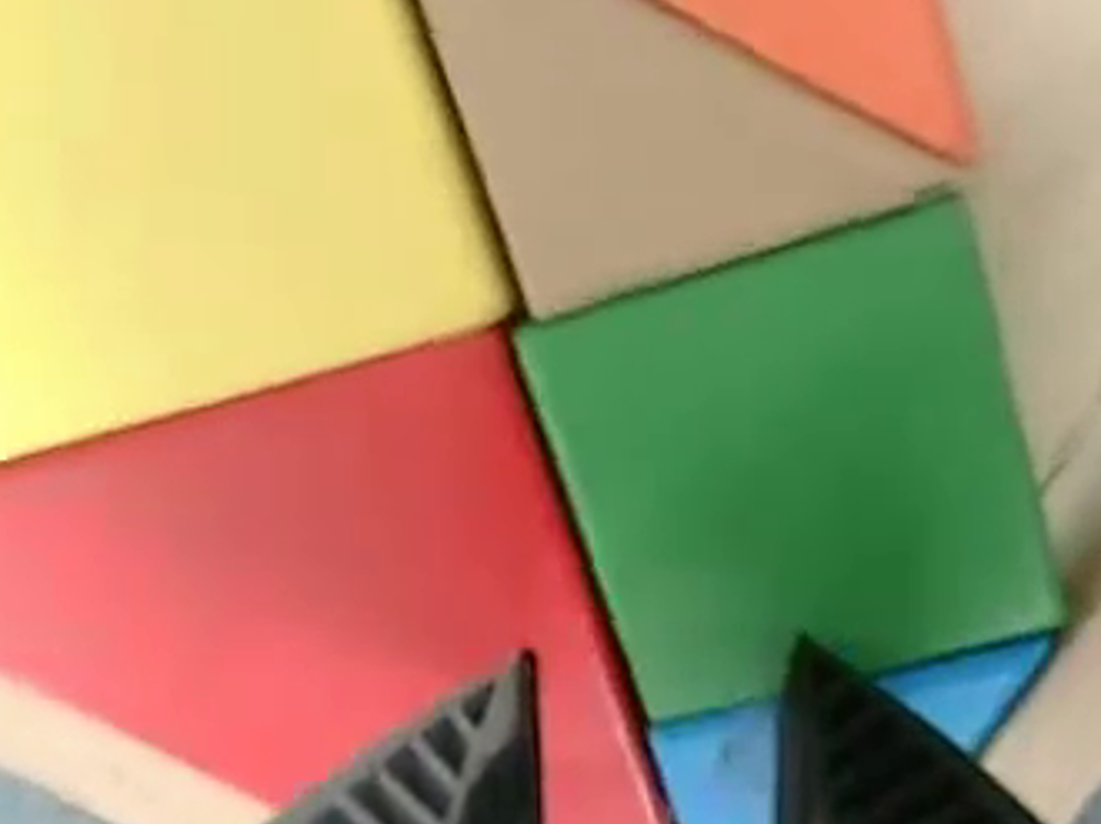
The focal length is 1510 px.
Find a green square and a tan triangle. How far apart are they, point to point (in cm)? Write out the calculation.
Green square: at (785, 452), depth: about 11.4 cm
Tan triangle: at (615, 128), depth: about 10.5 cm
Offset in the image plane: about 2.5 cm
Depth offset = 11.4 - 10.5 = 0.9 cm
Distance = sqrt(offset in the image plane^2 + depth offset^2) = sqrt(2.5^2 + 0.9^2) = 2.7 cm
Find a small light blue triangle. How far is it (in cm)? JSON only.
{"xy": [732, 822], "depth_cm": 12.7}
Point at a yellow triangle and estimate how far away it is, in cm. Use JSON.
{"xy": [135, 115], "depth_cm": 10.5}
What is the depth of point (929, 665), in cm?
12.2
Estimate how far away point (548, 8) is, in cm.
10.2
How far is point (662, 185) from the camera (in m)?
0.106
